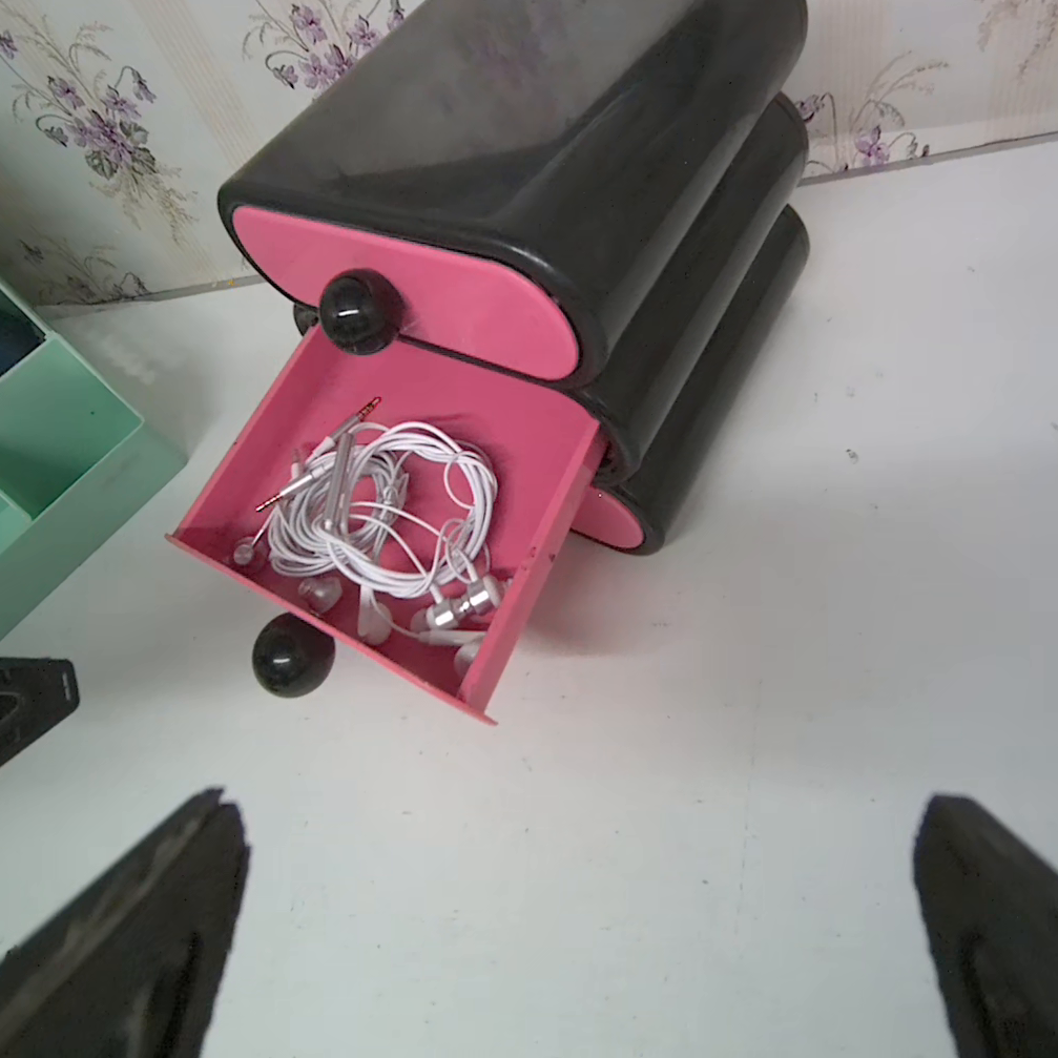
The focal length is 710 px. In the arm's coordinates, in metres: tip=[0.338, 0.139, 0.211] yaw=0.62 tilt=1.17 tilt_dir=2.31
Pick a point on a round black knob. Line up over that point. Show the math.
Round black knob: pixel (359, 301)
Spot straight below the gripper: (720, 975)
Offset right in the picture ~ -0.092 m
Offset up in the picture ~ 0.179 m
Picture right, in the arm's axes = (cos(yaw), sin(yaw)) = (cos(0.62), sin(0.62)) = (0.814, 0.581)
Picture up, in the arm's axes = (-sin(yaw), cos(yaw)) = (-0.581, 0.814)
Move = offset right * picture right + offset up * picture up = -0.092 * (0.814, 0.581) + 0.179 * (-0.581, 0.814) = (-0.179, 0.092) m
Goal = tip + move = (0.338, 0.139) + (-0.179, 0.092) = (0.159, 0.231) m
Length of the move = sqrt((-0.179)**2 + 0.092**2) = 0.201 m
Already lined up (within 0.02 m)? 0.201 >= 0.02, so no
